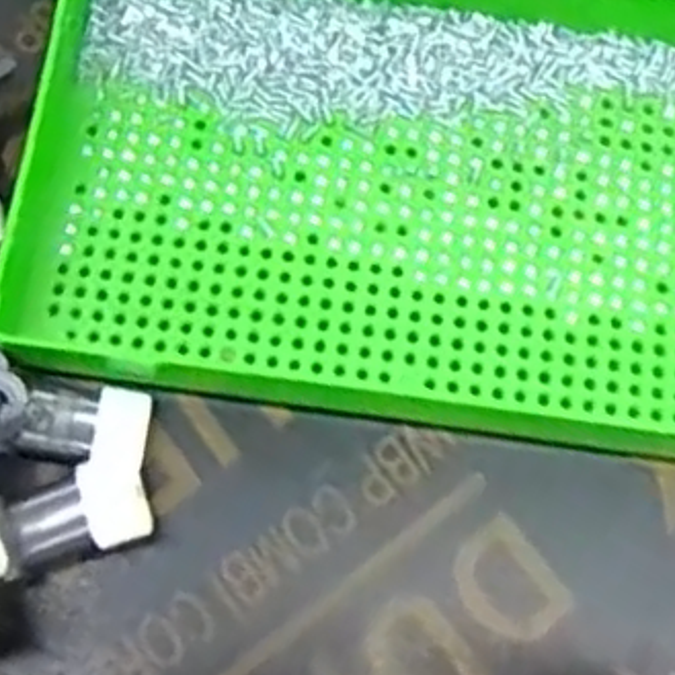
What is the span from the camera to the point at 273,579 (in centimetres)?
35.2

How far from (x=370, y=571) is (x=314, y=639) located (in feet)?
0.085

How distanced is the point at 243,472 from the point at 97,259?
8.2 cm

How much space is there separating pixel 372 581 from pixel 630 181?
0.156 meters

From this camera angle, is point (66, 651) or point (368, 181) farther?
point (368, 181)

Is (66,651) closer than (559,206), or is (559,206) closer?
(66,651)

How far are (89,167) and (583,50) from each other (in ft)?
0.559

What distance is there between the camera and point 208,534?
0.356m

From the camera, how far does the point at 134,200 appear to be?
0.376 meters

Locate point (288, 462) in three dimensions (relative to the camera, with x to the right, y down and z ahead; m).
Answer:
(-0.016, 0.039, 0.363)

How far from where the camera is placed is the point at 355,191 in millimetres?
380

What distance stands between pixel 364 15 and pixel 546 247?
0.099 meters

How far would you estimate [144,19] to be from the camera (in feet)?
1.278

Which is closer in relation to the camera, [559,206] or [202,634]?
[202,634]

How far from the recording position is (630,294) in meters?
0.376

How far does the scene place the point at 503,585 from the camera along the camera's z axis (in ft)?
1.165

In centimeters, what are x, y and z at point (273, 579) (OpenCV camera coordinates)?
(-1.9, 7.3, 35.2)

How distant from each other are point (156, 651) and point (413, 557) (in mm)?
82

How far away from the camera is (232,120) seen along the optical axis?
1.260 feet

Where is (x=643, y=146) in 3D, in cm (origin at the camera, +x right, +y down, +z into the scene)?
(10.1, -6.3, 39.1)

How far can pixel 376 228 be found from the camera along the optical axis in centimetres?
37.7
